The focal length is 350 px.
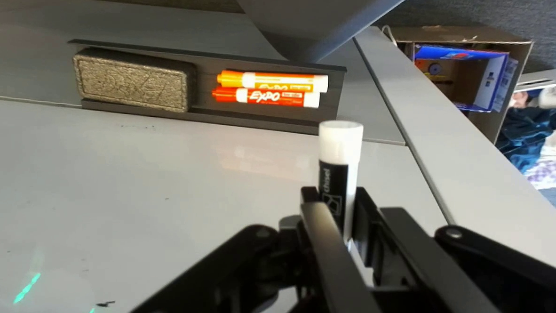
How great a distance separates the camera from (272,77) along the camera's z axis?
379 millimetres

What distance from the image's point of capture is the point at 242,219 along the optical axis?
26.7 centimetres

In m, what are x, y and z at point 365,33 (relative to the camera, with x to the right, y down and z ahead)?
(0.266, -0.375, 1.060)

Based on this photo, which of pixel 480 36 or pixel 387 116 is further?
pixel 480 36

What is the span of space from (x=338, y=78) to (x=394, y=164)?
0.363 feet

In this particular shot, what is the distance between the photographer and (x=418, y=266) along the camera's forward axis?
0.096 m

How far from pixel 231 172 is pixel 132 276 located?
13.5cm

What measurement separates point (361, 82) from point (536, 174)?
1.027 m

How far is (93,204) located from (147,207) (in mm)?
42

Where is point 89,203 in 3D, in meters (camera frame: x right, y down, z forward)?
(-0.149, 0.037, 0.268)

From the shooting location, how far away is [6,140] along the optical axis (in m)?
0.340

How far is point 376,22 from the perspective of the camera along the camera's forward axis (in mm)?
1218

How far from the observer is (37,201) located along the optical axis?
0.265 metres

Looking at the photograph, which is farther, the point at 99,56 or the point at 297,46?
the point at 297,46

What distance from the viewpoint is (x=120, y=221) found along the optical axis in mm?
253

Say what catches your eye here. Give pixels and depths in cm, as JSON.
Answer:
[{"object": "eraser", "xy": [131, 80], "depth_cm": 38.1}, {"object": "white marker", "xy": [340, 141], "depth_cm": 14.1}]

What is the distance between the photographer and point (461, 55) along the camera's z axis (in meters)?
0.991

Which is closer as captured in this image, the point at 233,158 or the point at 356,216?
the point at 356,216
